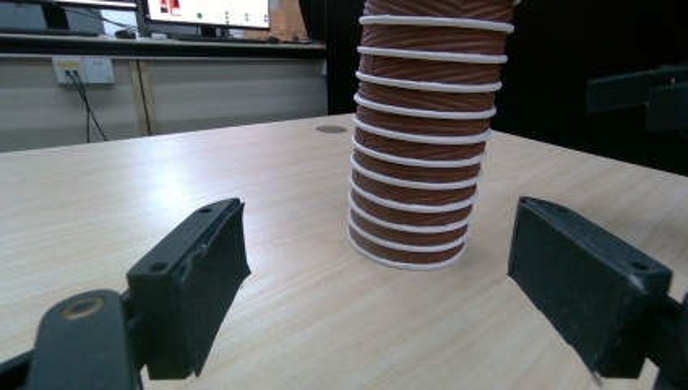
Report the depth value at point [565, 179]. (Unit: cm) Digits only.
40.2

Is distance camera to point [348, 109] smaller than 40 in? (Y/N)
N.

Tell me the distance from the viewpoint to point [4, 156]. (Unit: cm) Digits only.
37.4

